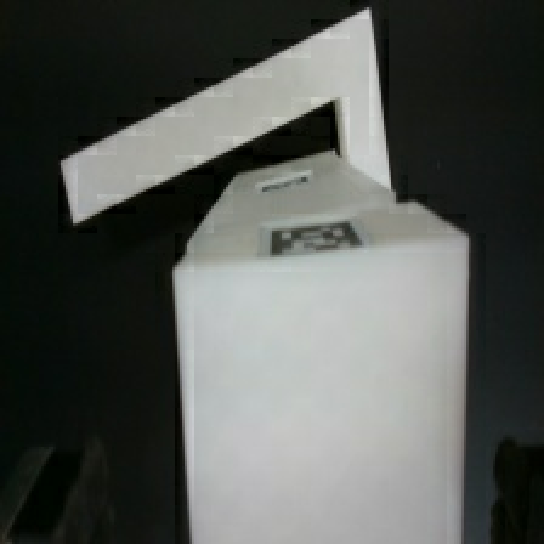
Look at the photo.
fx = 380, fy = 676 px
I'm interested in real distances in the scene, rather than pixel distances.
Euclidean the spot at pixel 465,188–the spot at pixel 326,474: 7.8 inches
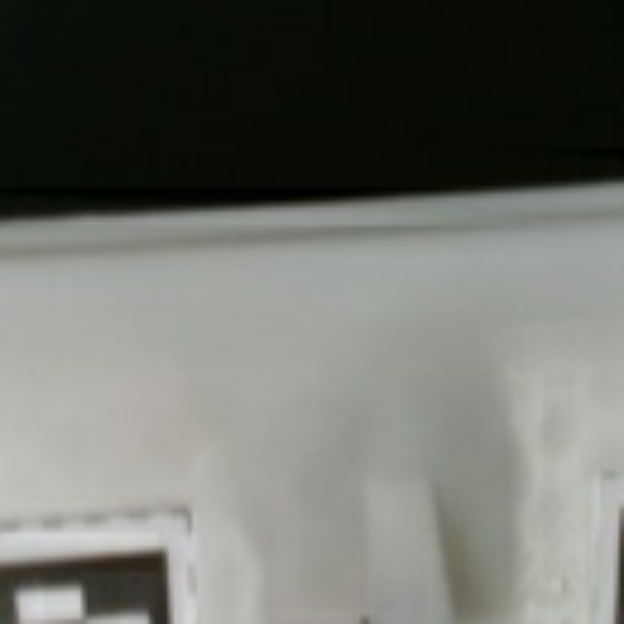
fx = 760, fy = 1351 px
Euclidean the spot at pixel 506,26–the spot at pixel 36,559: 3.3 inches
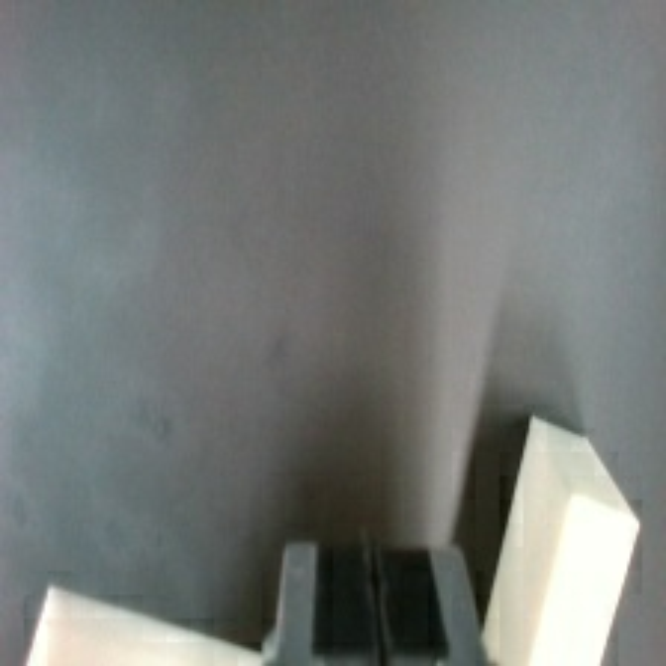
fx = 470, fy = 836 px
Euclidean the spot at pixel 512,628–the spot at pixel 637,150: 3.7 inches
